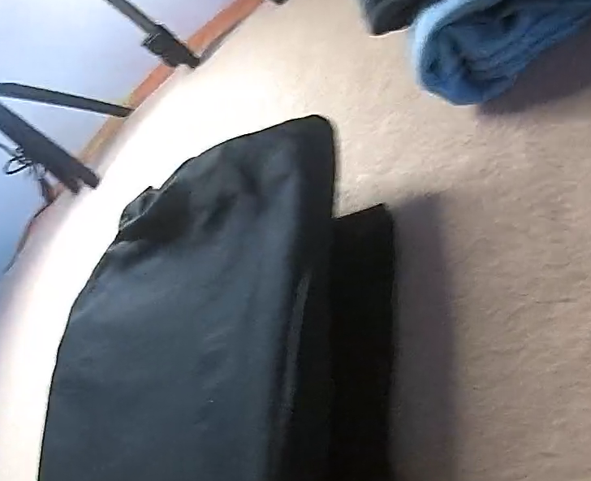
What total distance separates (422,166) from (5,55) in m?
0.531

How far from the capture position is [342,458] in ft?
0.425

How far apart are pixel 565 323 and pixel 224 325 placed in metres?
0.099

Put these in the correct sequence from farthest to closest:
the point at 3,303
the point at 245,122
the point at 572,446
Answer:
the point at 3,303 > the point at 245,122 > the point at 572,446

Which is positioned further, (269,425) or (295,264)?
(295,264)

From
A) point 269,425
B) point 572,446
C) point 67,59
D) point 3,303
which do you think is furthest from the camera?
point 3,303

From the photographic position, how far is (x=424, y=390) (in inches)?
4.98

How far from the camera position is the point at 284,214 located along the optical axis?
0.156m

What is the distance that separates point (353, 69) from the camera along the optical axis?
223 millimetres

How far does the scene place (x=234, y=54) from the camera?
1.159 ft

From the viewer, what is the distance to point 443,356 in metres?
0.127

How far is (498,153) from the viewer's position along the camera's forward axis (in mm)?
145

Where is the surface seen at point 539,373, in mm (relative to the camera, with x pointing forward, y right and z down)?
(106, 58, 29)

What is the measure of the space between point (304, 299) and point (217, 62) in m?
0.289

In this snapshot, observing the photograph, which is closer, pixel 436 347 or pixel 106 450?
pixel 436 347

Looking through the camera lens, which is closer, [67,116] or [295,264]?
[295,264]

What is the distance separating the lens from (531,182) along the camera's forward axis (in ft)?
0.434

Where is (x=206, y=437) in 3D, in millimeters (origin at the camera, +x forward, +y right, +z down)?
(136, -26, 56)

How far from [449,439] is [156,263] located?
5.16 inches

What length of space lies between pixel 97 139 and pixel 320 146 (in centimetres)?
48.4

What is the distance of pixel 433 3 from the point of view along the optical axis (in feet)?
0.497

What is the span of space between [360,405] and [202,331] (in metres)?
0.057

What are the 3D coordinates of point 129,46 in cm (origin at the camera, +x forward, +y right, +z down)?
(49.0, -17.0, -21.3)
